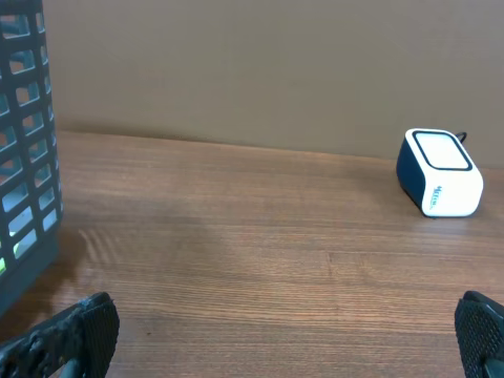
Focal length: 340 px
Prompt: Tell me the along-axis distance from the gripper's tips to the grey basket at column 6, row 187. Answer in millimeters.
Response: 154 millimeters

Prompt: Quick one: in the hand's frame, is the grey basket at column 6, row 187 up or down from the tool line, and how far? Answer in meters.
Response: 0.036 meters down

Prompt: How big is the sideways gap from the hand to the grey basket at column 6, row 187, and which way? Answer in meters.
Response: 0.209 meters left

